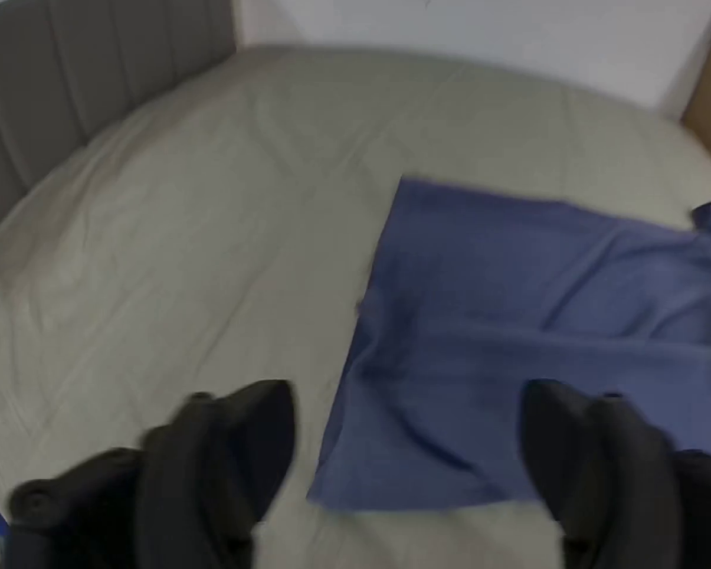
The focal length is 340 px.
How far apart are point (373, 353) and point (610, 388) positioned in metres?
0.196

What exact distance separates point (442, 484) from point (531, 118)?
1.989 ft

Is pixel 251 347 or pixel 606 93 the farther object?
pixel 606 93

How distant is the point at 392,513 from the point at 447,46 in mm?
1035

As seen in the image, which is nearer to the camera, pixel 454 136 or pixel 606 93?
pixel 454 136

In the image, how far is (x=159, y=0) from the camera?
1.658 feet

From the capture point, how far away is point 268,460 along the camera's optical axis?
0.305 feet

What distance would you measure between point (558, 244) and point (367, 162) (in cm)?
25.2

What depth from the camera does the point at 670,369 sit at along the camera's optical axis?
0.208 m

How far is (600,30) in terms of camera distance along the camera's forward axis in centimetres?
55.8

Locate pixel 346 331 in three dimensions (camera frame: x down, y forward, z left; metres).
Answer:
(0.037, 0.265, 0.007)

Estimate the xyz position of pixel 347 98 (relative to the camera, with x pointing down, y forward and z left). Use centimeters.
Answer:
(-33.1, 54.0, 2.3)

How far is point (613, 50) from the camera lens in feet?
1.918

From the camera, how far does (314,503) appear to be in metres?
0.190

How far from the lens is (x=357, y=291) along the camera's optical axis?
0.941 feet

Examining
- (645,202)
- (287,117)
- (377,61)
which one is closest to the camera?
(645,202)

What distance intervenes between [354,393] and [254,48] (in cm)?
107.7

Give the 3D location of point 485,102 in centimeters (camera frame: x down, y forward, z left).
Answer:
(-34.7, 54.1, -24.5)

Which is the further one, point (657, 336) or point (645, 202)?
point (645, 202)

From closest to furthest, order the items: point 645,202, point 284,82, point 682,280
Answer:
1. point 682,280
2. point 645,202
3. point 284,82

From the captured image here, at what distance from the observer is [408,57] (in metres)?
0.740

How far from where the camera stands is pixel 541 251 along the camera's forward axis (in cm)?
30.7

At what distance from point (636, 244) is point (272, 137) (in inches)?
20.41
